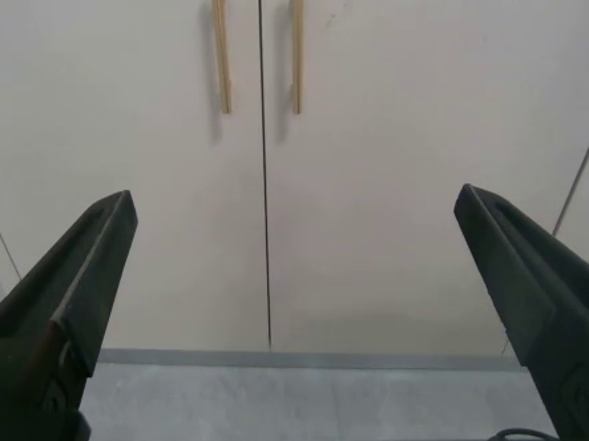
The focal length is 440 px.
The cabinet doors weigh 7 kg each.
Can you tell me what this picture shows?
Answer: A gripper's two dark fingers are open in front of a pale closed cabinet with two long, light-brown handles, above a grey floor.
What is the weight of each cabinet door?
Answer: 7 kg
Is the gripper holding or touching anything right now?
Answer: No, nothing
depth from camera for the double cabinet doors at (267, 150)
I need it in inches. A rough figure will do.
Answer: 21 inches
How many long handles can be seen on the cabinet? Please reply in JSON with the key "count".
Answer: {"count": 2}
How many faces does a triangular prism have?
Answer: Five faces
